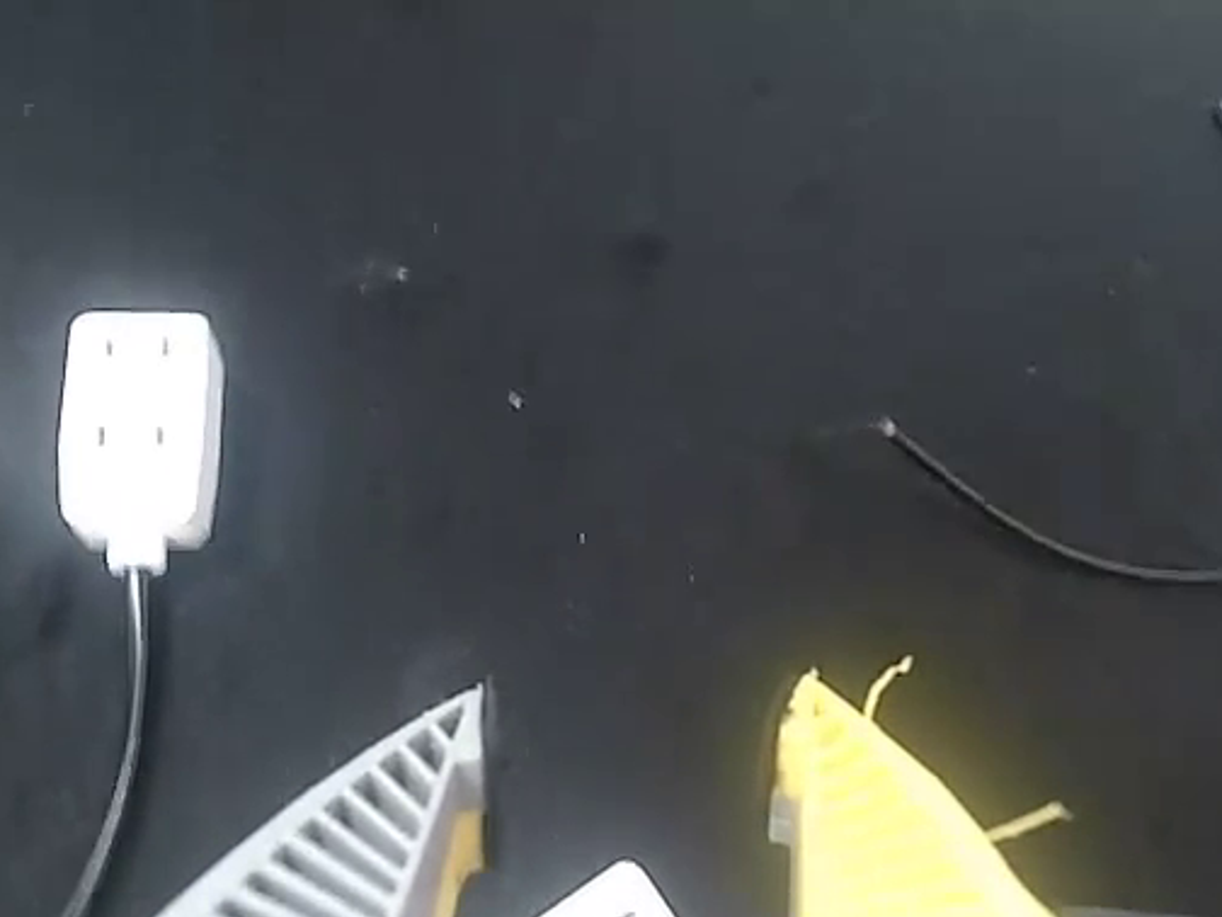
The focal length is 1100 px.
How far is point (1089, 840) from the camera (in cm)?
24.8
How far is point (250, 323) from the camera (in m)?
0.292
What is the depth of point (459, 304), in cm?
30.2
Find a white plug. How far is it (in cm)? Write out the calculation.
Position in the image: (141, 369)
Opposite edges: (134, 569), (144, 315)
Apparent span = √((144 - 134)² + (569 - 315)²) = 254 px
True span ≈ 6.2 cm
Distance from the camera = focal length × true span / apparent span = 1100 × 6.2 / 254 = 26.9 cm
